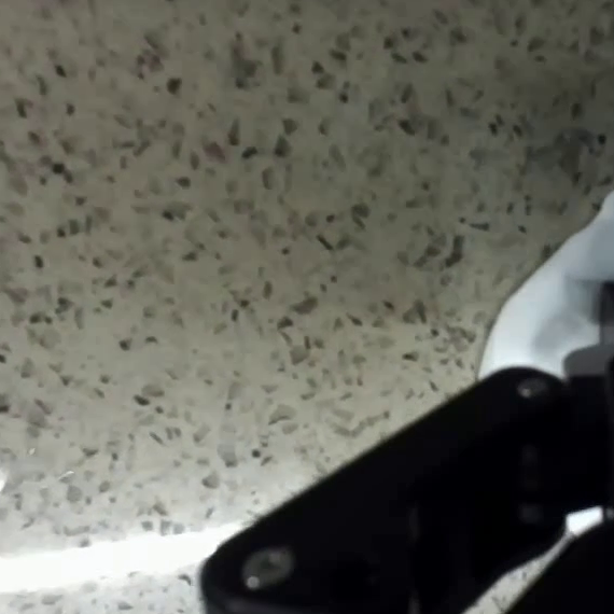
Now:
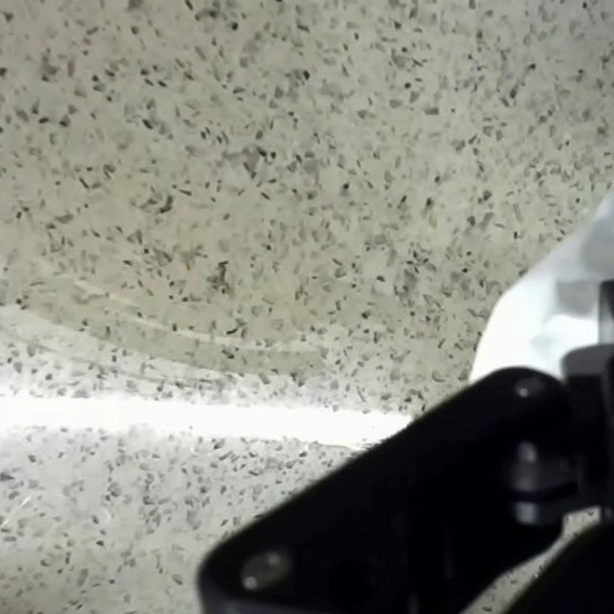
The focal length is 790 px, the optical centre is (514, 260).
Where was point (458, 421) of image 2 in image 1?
on the gripper
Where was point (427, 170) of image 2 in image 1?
out of view
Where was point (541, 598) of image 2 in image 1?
on the gripper
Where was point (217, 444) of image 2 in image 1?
hidden
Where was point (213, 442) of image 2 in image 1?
hidden
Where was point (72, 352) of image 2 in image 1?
hidden
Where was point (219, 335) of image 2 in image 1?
hidden
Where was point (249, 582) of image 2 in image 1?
on the gripper
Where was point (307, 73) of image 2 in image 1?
out of view
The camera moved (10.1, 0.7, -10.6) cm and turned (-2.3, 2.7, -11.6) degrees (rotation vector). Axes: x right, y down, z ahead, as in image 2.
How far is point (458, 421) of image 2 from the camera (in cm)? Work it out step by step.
Same point in image 1: it moves with the camera, so can't triangulate
Depth ~ 11.3 cm
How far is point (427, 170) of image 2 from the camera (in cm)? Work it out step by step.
Same point in image 1: out of view, so can't triangulate
Depth ~ 28.7 cm
